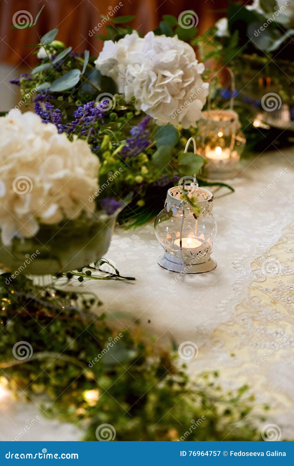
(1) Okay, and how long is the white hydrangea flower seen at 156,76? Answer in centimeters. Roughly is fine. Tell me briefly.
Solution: Somewhere around 17 centimeters.
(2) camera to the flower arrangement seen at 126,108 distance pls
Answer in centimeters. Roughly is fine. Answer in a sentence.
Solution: It's roughly 110 centimeters from the lens.
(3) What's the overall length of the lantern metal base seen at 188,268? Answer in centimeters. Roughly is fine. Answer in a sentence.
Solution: I'd guess 8 centimeters.
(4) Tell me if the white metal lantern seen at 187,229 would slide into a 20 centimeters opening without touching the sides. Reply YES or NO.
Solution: YES
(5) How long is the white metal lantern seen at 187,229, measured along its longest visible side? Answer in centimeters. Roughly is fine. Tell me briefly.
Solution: 18 centimeters, roughly.
